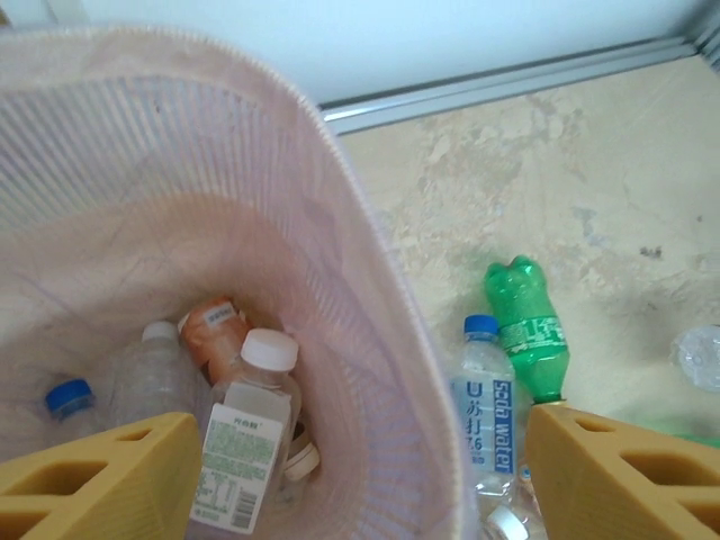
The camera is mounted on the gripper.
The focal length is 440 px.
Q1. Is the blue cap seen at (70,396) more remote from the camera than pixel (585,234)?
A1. No

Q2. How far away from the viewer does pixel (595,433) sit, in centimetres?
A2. 7.6 centimetres

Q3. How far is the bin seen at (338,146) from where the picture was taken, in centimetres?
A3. 16.3 centimetres

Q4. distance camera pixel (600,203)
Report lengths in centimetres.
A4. 55.5 centimetres

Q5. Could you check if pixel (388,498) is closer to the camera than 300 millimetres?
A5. Yes

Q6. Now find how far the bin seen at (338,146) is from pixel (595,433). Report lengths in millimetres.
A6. 124 millimetres

